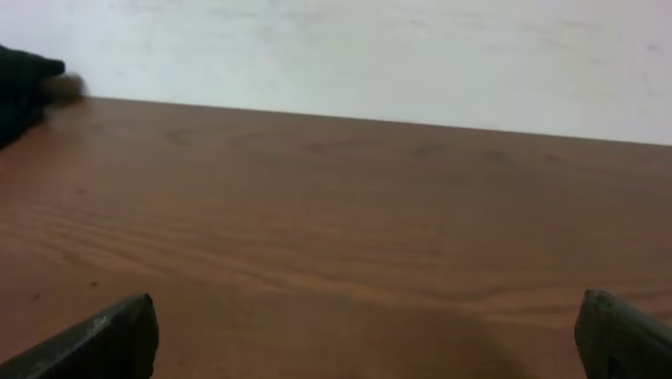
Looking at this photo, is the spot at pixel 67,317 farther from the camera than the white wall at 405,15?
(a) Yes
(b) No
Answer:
(b)
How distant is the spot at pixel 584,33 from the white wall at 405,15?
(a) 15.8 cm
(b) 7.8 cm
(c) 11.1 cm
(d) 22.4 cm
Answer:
(d)
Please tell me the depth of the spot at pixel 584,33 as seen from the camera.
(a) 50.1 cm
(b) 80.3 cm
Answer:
(a)
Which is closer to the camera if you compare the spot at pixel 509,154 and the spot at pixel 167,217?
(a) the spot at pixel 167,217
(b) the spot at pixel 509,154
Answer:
(a)
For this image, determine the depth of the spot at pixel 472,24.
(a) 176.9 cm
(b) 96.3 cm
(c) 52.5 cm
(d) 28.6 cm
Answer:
(c)
